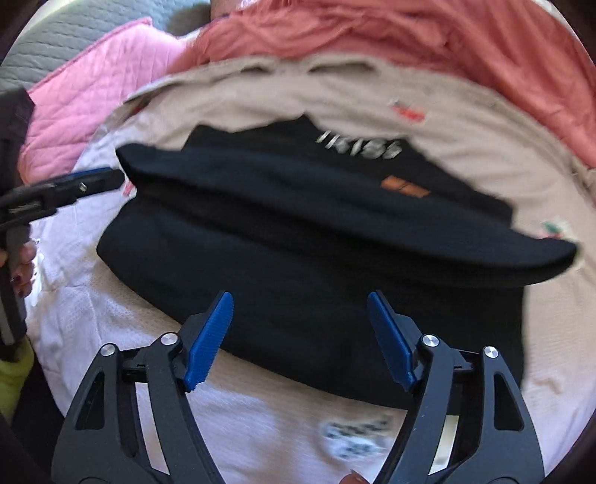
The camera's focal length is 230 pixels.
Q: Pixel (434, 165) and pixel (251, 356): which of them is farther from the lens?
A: Pixel (434, 165) is further.
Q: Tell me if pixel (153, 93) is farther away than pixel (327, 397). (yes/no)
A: Yes.
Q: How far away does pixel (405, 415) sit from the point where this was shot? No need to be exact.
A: It's about 0.11 meters away.
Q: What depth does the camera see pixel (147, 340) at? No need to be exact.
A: I'd estimate 0.14 meters.
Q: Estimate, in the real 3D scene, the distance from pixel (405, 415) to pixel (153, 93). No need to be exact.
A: About 0.67 meters apart.
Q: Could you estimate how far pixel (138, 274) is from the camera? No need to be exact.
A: Looks like 0.16 meters.
